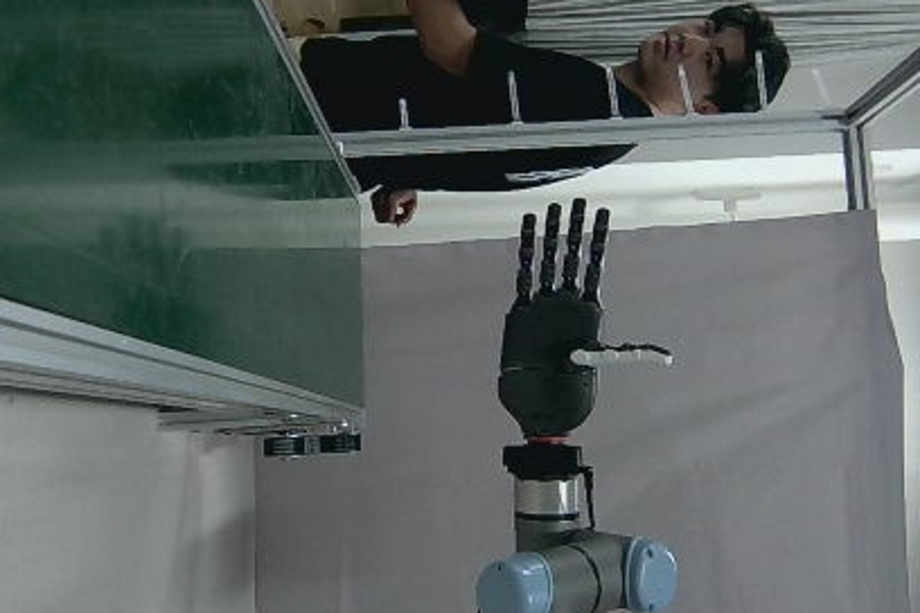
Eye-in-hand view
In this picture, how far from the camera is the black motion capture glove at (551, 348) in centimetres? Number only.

117.1

